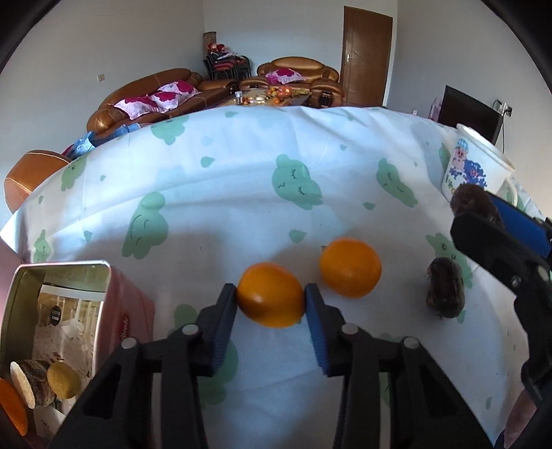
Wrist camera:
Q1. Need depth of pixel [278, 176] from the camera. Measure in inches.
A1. 7.8 inches

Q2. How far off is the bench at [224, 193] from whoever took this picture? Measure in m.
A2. 0.184 meters

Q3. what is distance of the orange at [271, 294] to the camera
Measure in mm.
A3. 103 millimeters

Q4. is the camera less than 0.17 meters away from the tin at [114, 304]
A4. yep

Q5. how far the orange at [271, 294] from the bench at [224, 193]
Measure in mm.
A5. 113 millimeters

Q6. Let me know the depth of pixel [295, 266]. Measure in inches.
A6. 5.7 inches

